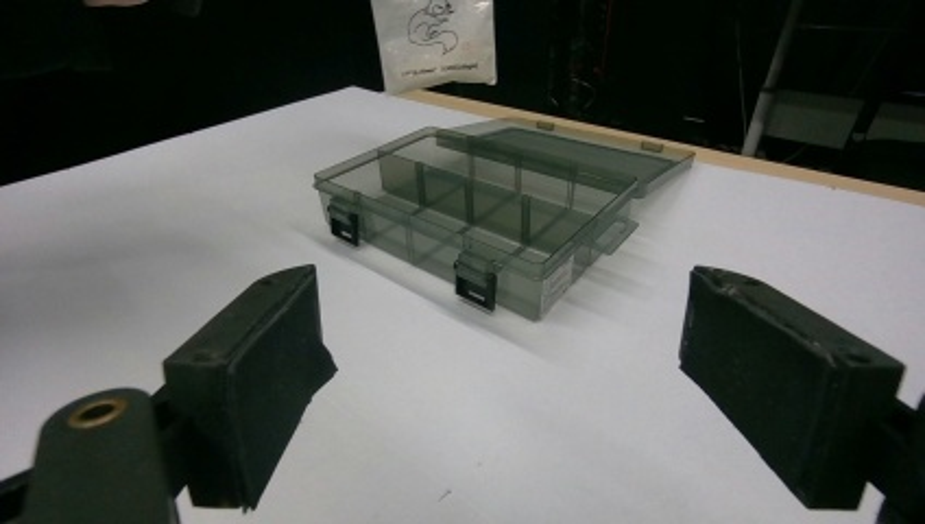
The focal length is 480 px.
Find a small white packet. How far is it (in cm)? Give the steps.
Location: (435, 33)
Endpoints: (381, 47), (494, 39)
Apparent span = √((494 - 381)² + (47 - 39)²) = 113 px
Real span ≈ 7.5 cm
Distance from the camera = focal length · real span / apparent span = 480 · 7.5 / 113 = 31.9 cm
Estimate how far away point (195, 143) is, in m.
0.53
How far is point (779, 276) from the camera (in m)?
0.29
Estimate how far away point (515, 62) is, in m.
1.87
